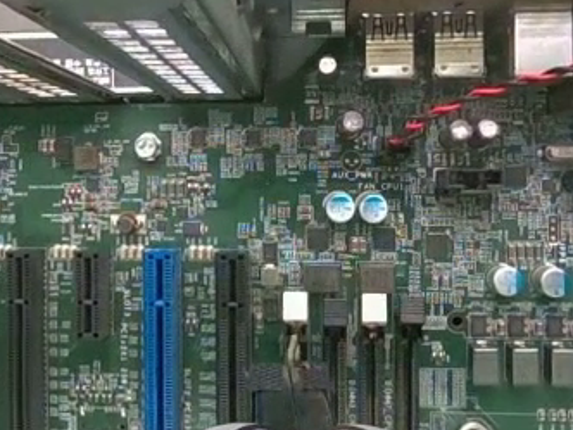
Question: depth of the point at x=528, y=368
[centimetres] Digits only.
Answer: 18.8

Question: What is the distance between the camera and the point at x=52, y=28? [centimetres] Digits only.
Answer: 10.5

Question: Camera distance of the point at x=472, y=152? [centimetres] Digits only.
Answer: 19.0

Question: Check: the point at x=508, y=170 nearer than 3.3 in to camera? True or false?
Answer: False

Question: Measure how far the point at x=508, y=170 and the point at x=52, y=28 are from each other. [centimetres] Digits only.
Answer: 13.3

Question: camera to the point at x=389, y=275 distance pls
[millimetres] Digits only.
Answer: 188

